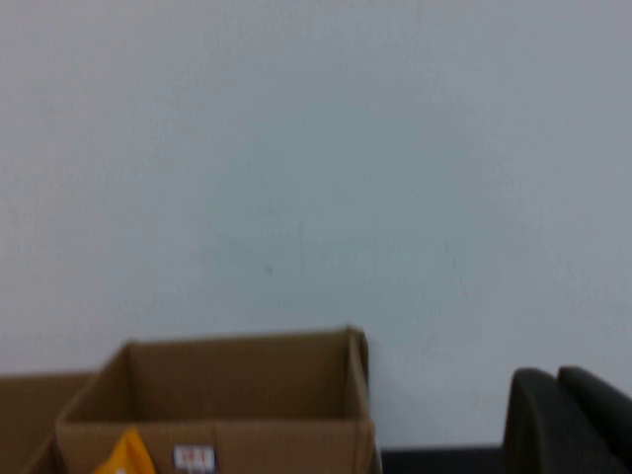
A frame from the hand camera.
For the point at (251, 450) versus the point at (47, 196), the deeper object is the point at (47, 196).
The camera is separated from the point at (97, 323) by 717 millimeters.
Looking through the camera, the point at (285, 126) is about 655 millimeters away.
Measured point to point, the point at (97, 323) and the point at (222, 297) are 153 millimeters apart.
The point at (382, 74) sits 641 millimeters from the camera.
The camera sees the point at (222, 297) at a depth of 711 millimeters.
